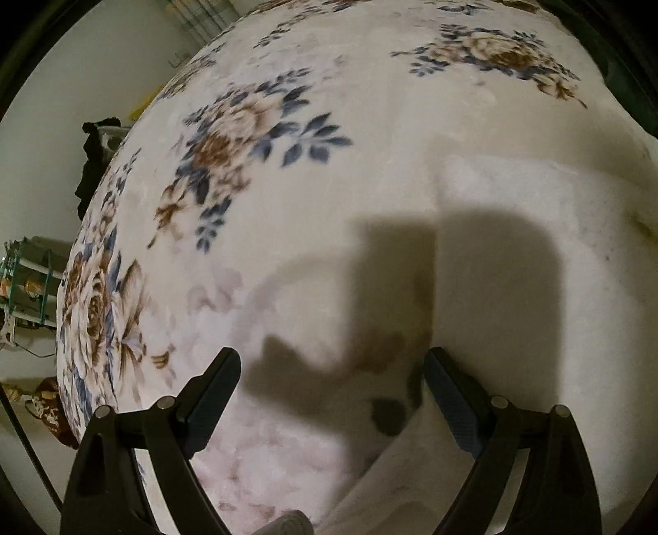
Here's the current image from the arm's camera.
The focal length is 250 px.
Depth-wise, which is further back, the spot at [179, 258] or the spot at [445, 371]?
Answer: The spot at [179, 258]
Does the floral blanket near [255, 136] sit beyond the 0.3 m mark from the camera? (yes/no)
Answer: No
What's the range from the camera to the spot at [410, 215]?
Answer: 0.130 m
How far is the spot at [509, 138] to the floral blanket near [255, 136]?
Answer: 0.189 m
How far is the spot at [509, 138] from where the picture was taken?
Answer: 0.111 m
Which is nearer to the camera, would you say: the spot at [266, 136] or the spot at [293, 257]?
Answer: The spot at [293, 257]
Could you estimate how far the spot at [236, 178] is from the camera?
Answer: 0.171 m
